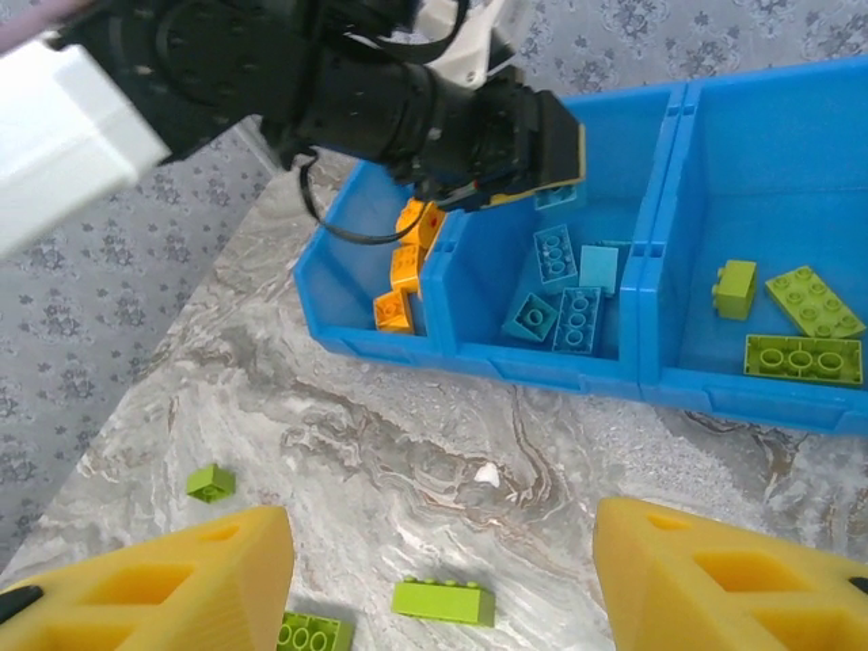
**left or right: gripper position relative to the blue brick seen at [559, 271] in the image?**
left

**Horizontal position check: is the smaller lime green brick seen at [426, 600] right or left of the blue brick seen at [559, 271] in the image?**
left

**On the screen, to get to the smaller lime green brick seen at [426, 600], which vertical direction does the blue brick seen at [559, 271] need to take?**
down

